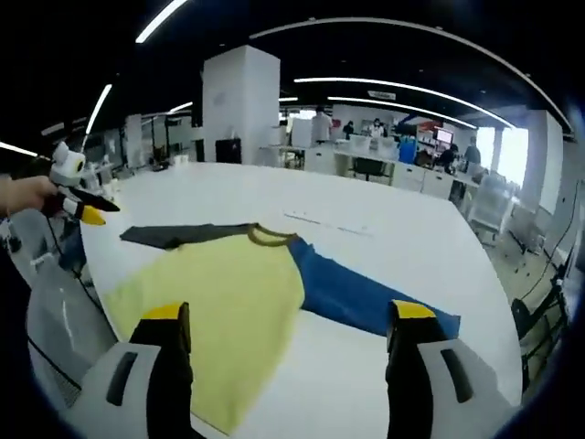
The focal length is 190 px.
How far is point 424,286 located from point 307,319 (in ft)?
0.862

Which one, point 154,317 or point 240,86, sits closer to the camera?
point 154,317

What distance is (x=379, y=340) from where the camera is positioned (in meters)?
0.231

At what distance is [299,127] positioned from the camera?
2.403 meters

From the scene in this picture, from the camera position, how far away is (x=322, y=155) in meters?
2.382

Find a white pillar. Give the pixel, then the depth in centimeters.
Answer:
(239,105), 257.7 centimeters

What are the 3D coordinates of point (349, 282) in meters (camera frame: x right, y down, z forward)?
(0.121, 0.122, 0.356)

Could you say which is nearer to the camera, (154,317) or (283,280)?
(154,317)

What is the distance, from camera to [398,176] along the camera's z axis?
2.016 meters

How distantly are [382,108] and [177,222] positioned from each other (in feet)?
22.256

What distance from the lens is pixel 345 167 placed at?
112.02 inches

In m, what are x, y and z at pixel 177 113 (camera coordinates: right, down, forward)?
(-3.527, -3.394, 4.759)

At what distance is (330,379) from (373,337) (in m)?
0.098

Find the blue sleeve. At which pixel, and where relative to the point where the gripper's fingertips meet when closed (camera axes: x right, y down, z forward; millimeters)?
(366, 297), offset (131, 87, 188)

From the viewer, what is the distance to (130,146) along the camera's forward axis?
389.1cm

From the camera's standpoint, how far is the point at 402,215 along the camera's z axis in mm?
633

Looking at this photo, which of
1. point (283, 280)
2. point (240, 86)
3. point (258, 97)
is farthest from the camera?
point (258, 97)

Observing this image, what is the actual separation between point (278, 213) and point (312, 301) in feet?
1.218

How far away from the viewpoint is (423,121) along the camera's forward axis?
15.003 ft
